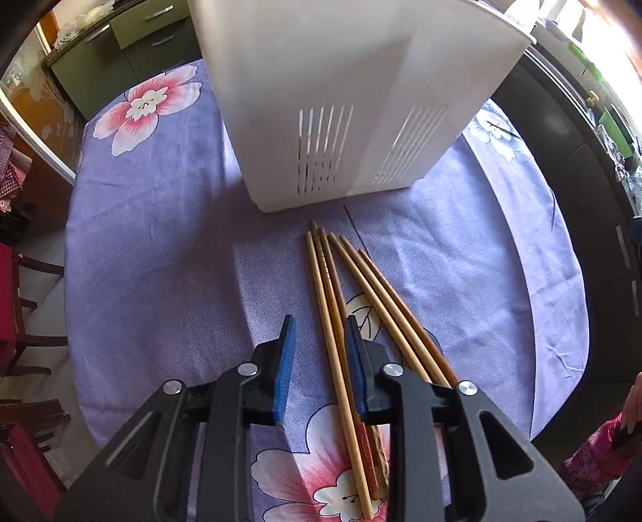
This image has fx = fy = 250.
Which is further off, point 280,403 or point 181,74?
Answer: Point 181,74.
Which of the two, point 155,151 or point 320,421, is further from the camera?
Answer: Point 155,151.
Of point 450,202 and point 281,440, which one is farther from the camera?
Answer: Point 450,202.
